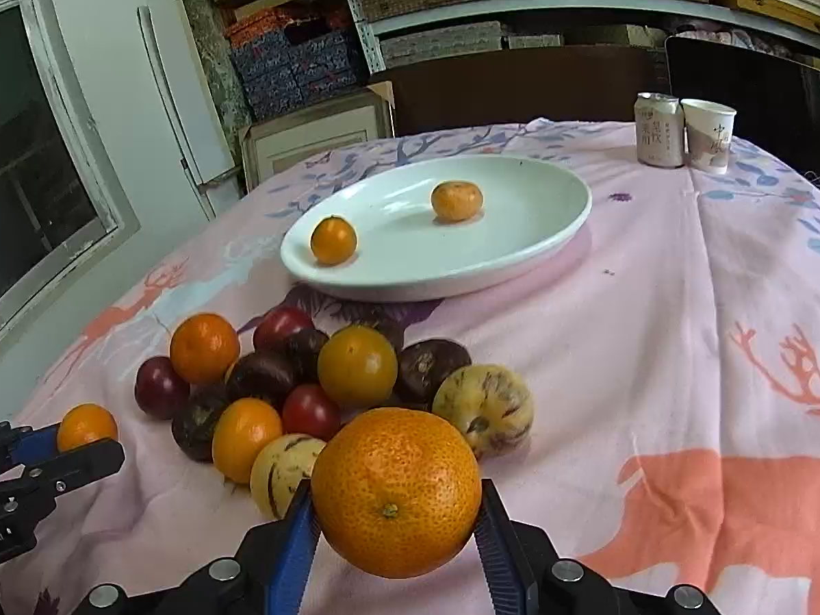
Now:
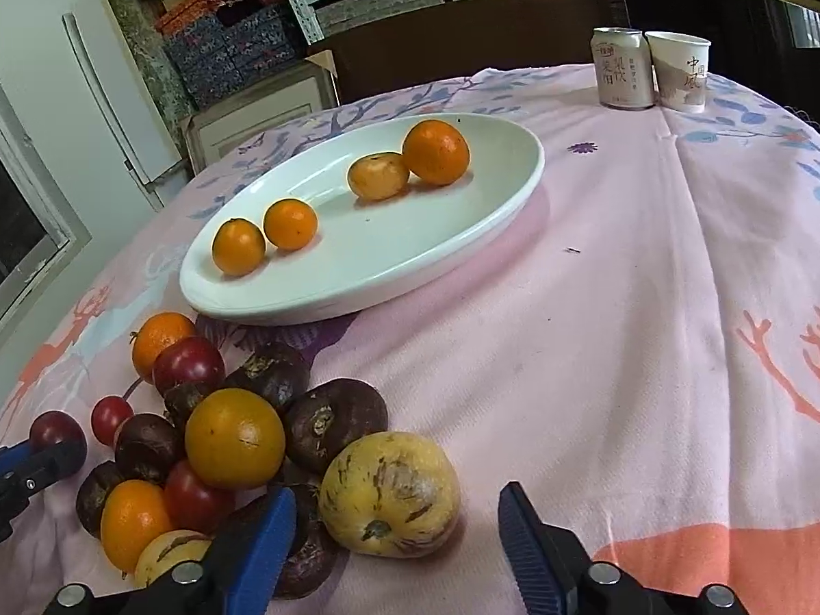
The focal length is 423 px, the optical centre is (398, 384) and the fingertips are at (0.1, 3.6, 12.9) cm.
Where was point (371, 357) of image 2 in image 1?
[453, 332]
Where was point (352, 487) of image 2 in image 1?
[466, 389]
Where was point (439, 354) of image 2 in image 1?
[508, 333]
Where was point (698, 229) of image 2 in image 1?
[706, 264]
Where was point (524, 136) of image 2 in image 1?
[576, 182]
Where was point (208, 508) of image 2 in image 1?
[323, 423]
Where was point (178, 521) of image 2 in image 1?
[293, 434]
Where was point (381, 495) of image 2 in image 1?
[487, 395]
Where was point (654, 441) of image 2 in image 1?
[665, 396]
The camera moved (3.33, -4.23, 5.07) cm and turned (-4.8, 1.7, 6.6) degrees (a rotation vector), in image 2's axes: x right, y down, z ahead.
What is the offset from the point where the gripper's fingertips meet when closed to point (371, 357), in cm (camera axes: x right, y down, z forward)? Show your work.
Match in image 1: (453, 332)
Lens distortion: small
Corrected for the turn = (453, 332) rotated by (4.8, -1.7, -6.6) degrees = (433, 291)
Parallax in y = 291 - 357 = -66 px
Pixels from centre = 291 - 384 = -93 px
Depth = (focal length * move down - pixels from centre * move ahead) / parallax = (423 * (-4.23) - (-93) * 5.07) / (-66) = (-1789.29 - (-471.51)) / (-66) = -1317.78 / (-66) = 20.0 cm
Right of the camera = (x - centre x) * depth / focal length = (371 - 398) * 20.0 / 423 = -1.3 cm
Down from the camera = (y - centre y) * depth / focal length = (357 - 384) * 20.0 / 423 = -1.3 cm
Offset = (right, down, depth) - fingertips = (-1.3, -1.3, 20.0) - (0.1, 3.6, 12.9) = (-1.4, -4.9, 7.1) cm
Is that point where the fingertips would close? no
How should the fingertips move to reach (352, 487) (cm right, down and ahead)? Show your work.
Match in image 1: (466, 389)
Lens distortion: small
Corrected for the turn = (466, 389) rotated by (4.8, -1.7, -6.6) degrees = (451, 347)
Parallax in y = 347 - 487 = -140 px
Pixels from centre = 347 - 384 = -37 px
Depth = (focal length * move down - pixels from centre * move ahead) / parallax = (423 * (-4.23) - (-37) * 5.07) / (-140) = (-1789.29 - (-187.59)) / (-140) = -1601.7 / (-140) = 11.4 cm
Right of the camera = (x - centre x) * depth / focal length = (352 - 398) * 11.4 / 423 = -1.2 cm
Down from the camera = (y - centre y) * depth / focal length = (487 - 384) * 11.4 / 423 = 2.8 cm
Offset = (right, down, depth) - fingertips = (-1.2, 2.8, 11.4) - (0.1, 3.6, 12.9) = (-1.3, -0.8, -1.5) cm
Is that point where the fingertips would close? maybe
